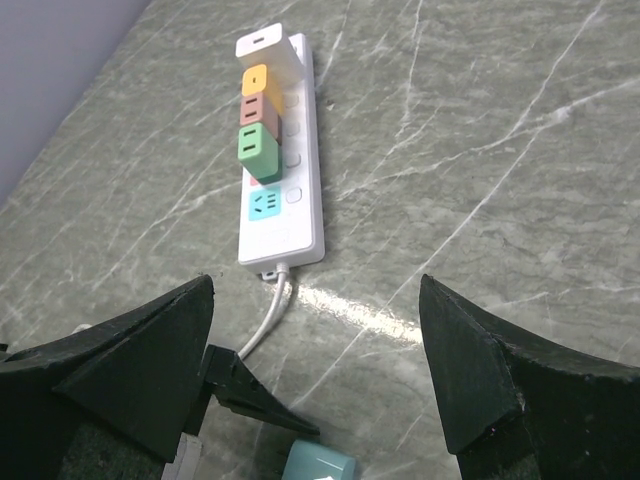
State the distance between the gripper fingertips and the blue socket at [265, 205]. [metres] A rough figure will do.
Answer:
approx. 0.25 m
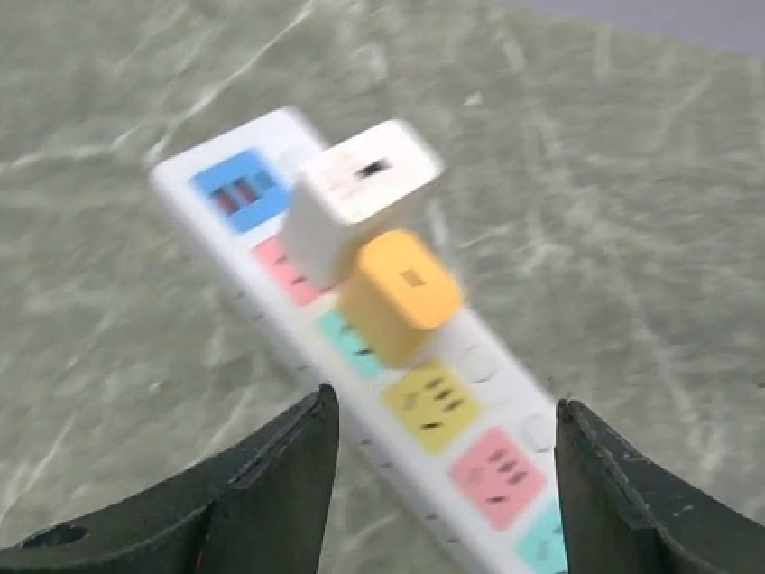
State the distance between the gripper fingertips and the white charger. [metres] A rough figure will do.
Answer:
approx. 0.14 m
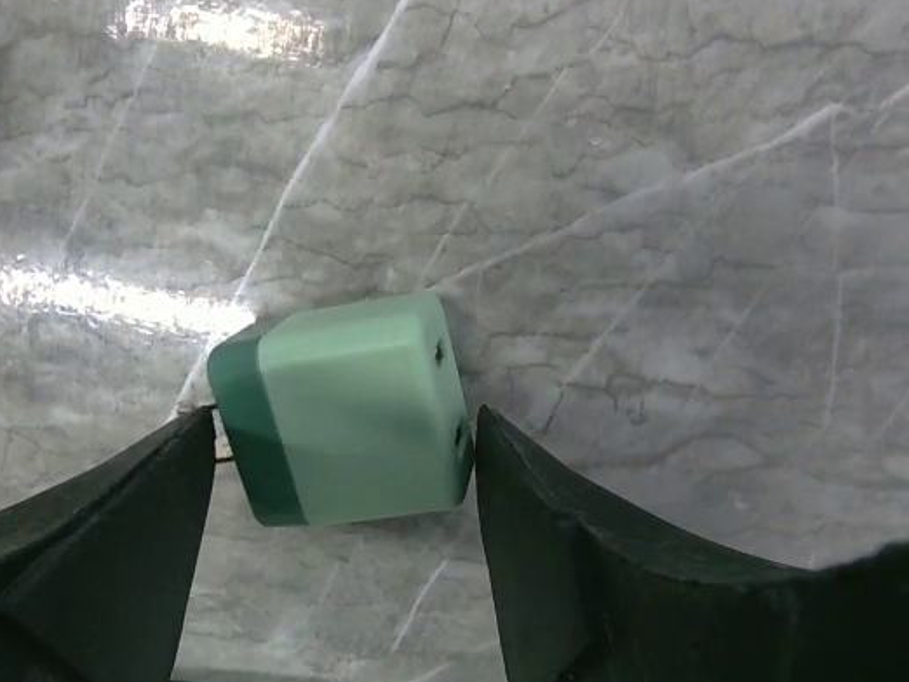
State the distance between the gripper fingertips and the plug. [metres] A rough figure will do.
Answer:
approx. 0.02 m
